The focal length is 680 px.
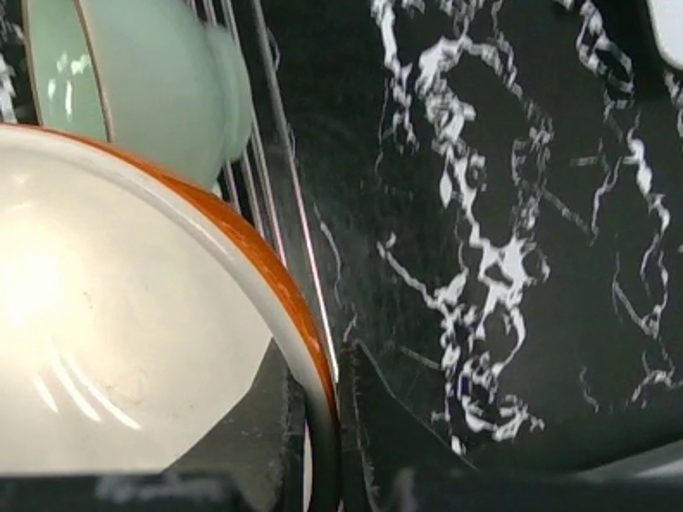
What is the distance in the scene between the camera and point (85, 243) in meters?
0.144

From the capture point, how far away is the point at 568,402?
377mm

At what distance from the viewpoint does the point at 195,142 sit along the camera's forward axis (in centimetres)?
22.3

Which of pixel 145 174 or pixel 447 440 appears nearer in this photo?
pixel 145 174

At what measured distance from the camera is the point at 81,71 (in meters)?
0.274

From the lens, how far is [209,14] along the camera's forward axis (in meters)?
0.333

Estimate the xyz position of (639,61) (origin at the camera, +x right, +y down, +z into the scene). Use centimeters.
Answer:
(16.5, -10.8, 37.6)

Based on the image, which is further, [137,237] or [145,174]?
[137,237]

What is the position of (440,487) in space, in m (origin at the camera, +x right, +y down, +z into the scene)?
(0.006, 0.013, 0.038)

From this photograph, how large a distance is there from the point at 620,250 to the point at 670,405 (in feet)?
0.320

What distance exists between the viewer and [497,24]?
0.360 m

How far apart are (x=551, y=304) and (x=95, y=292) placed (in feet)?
0.919

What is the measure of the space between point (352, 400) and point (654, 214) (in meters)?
0.330

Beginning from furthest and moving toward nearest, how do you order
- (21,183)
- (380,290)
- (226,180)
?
1. (380,290)
2. (226,180)
3. (21,183)

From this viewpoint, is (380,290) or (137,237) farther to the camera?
(380,290)

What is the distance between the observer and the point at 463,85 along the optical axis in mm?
358

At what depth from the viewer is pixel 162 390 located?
15.8 cm

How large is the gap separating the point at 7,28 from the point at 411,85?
198 mm

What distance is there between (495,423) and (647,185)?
0.158 m

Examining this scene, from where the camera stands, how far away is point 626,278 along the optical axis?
0.380 metres

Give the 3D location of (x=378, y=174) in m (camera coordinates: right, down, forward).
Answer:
(0.019, -0.042, 0.352)

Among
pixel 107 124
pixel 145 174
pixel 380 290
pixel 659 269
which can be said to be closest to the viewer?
pixel 145 174

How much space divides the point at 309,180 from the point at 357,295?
6.5 cm
